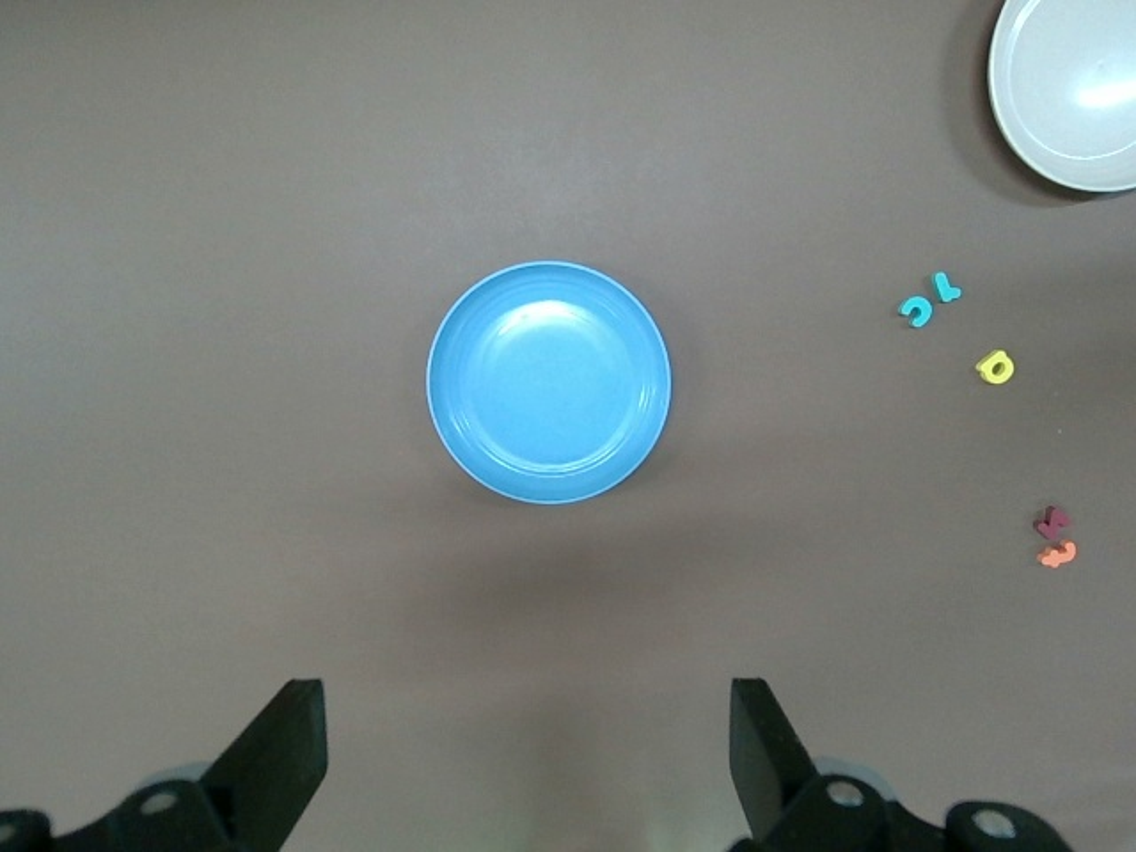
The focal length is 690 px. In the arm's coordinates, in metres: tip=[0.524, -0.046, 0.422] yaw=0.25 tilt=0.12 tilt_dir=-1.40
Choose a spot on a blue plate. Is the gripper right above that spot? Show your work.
Blue plate: at (551, 368)
Going straight down, the gripper lands at: (566, 403)
Offset right in the image ≈ -0.012 m
Offset up in the image ≈ 0.030 m
Image right, in the arm's axes = (cos(yaw), sin(yaw)) = (cos(0.25), sin(0.25)) = (0.969, 0.247)
Image up, in the arm's axes = (-sin(yaw), cos(yaw)) = (-0.247, 0.969)
Move = offset right × image right + offset up × image up = -0.012 × (0.969, 0.247) + 0.030 × (-0.247, 0.969) = (-0.019, 0.026) m
Goal = tip + move = (0.524, -0.046) + (-0.019, 0.026) = (0.505, -0.020) m
Distance to move = √((-0.019)² + 0.026²) = 0.032 m
Lined up (within 0.02 m)? 0.032 ≥ 0.02, so no
